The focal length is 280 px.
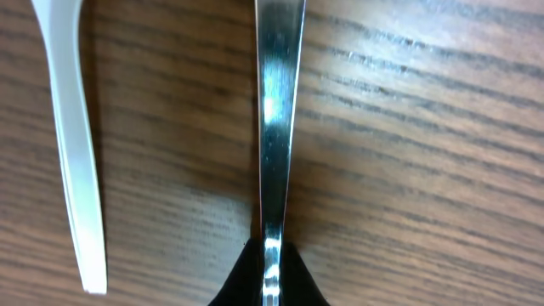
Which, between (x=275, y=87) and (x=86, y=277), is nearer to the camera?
(x=275, y=87)

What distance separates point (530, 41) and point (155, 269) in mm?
136

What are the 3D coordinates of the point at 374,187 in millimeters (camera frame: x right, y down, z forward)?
(32, 10, 87)

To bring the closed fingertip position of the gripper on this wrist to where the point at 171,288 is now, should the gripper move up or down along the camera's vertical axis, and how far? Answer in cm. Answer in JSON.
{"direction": "down", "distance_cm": 2.0}

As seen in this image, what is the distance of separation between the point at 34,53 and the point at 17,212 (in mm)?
58

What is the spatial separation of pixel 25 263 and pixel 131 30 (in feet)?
0.34

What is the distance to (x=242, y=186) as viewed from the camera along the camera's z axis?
0.09 meters

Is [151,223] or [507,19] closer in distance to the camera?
[507,19]

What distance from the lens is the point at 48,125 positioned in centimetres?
8.2

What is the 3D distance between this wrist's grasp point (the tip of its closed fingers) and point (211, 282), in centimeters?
3.1

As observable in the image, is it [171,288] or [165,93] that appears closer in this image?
[165,93]

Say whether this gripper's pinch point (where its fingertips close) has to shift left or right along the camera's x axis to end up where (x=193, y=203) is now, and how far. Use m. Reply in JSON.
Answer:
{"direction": "left", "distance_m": 0.026}

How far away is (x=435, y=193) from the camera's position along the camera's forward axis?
0.09 metres

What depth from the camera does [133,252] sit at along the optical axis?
0.10 metres

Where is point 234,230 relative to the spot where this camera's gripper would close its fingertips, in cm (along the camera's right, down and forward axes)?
(-1.3, -0.7, 0.1)

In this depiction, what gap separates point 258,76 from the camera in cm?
7.4

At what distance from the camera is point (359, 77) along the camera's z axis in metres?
0.07

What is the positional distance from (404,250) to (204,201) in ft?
0.23

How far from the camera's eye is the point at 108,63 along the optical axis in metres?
0.07

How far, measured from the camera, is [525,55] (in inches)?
2.74

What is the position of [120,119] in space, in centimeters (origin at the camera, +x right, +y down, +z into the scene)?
(-4.5, -1.0, 8.1)

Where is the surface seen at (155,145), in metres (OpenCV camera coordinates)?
(-0.036, -0.003, 0.084)

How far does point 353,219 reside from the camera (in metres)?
0.09

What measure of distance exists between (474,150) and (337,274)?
2.44 inches

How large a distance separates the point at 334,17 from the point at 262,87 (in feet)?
0.08
